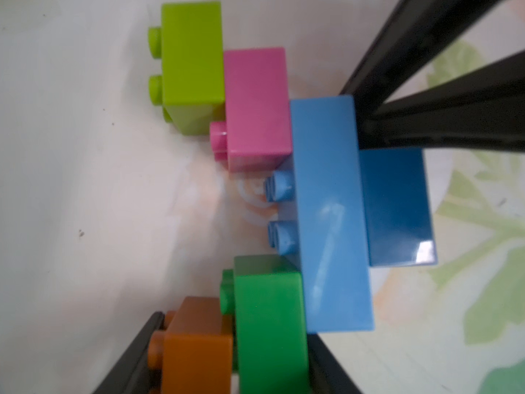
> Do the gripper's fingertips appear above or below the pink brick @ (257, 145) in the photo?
In the photo, the gripper's fingertips are below the pink brick @ (257, 145).
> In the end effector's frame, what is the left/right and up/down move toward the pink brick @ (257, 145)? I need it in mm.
It's 9 millimetres right and 63 millimetres up in the gripper's frame.
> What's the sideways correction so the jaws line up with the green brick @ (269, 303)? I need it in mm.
12 millimetres right, approximately.
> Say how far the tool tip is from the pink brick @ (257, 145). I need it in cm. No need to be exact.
7 centimetres, roughly.
